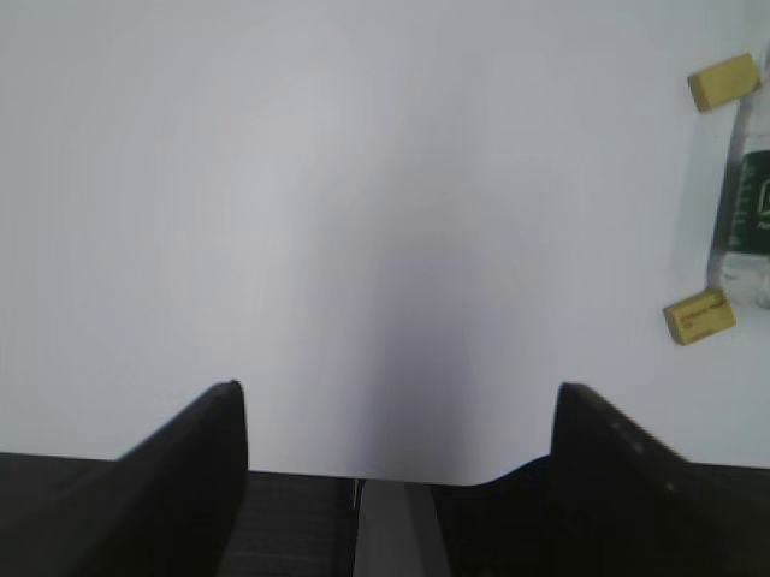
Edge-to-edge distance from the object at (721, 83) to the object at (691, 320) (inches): 4
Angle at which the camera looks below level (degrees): 83
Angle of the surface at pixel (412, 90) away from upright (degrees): 90
